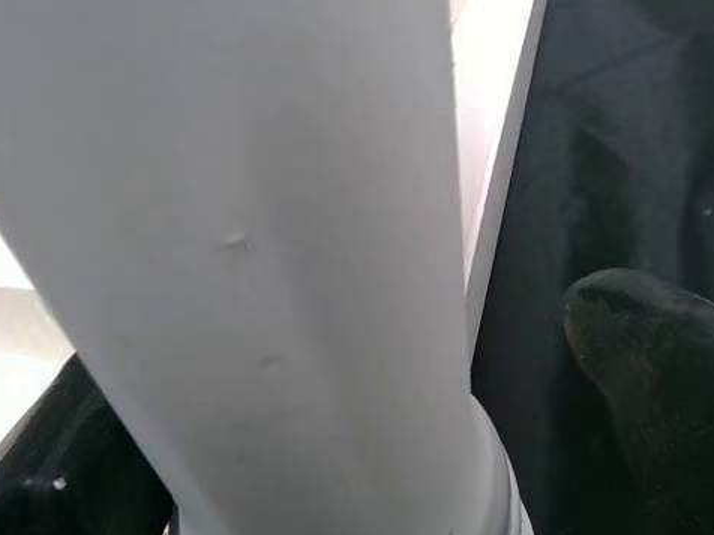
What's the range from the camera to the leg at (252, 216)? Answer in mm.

59 millimetres

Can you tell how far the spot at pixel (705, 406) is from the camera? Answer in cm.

7.0 centimetres

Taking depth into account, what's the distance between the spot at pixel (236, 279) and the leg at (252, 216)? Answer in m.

0.007 metres

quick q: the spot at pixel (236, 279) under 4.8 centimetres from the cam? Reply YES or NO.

NO

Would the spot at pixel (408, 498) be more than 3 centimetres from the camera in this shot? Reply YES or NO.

YES

